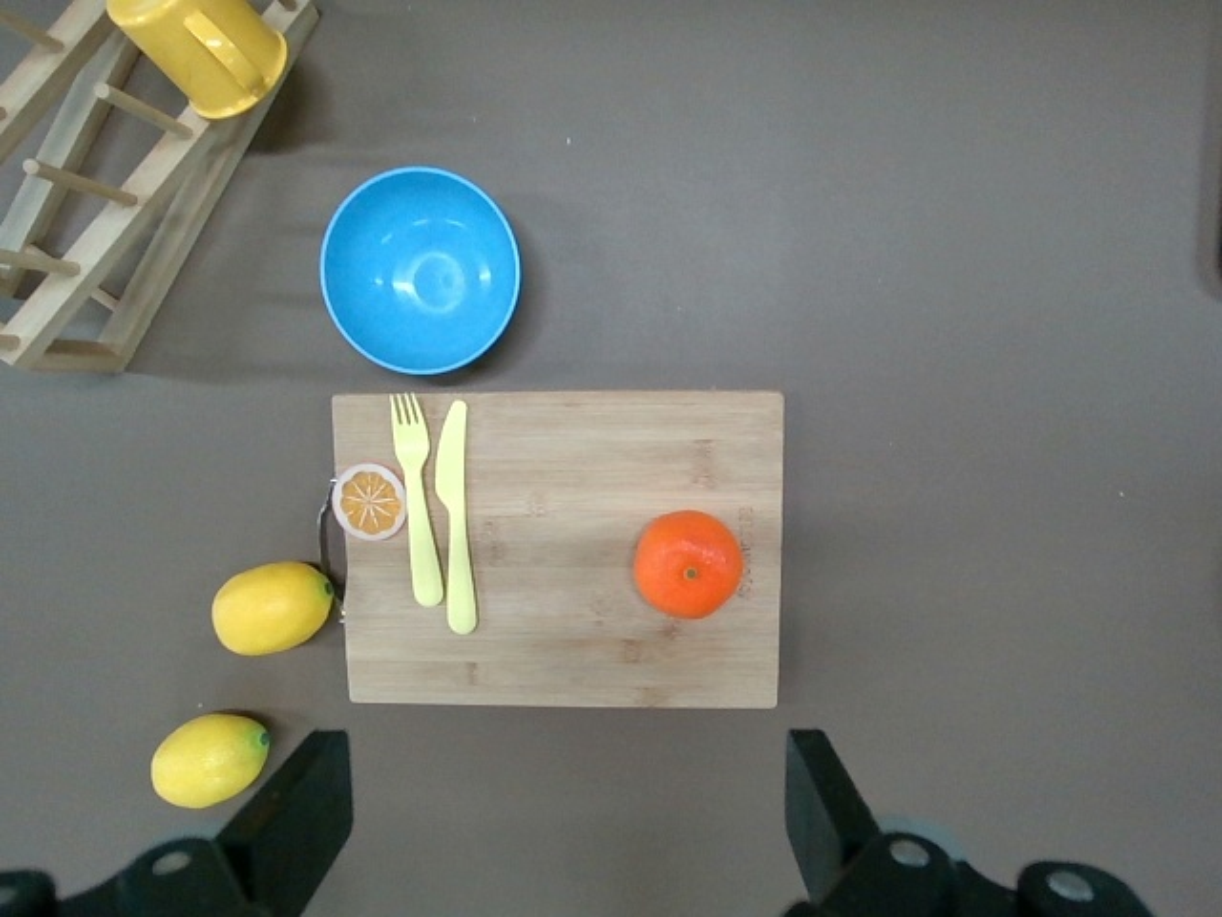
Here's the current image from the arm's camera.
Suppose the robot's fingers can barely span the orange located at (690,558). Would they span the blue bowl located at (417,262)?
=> no
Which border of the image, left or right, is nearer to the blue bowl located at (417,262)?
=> left
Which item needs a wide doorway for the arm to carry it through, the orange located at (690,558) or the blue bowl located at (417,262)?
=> the blue bowl
